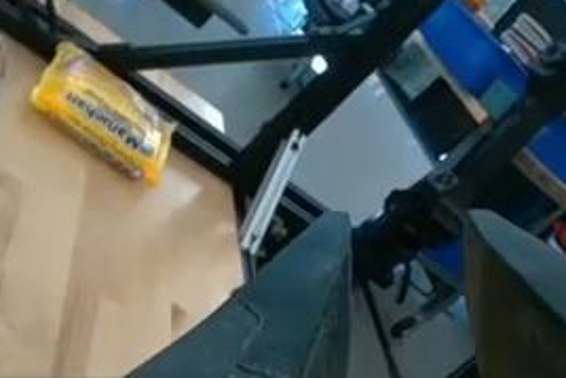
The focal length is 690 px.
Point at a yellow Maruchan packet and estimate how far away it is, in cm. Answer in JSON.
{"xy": [83, 98], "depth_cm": 63.1}
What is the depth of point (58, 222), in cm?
52.8
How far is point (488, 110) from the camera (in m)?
2.568
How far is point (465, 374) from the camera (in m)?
2.593
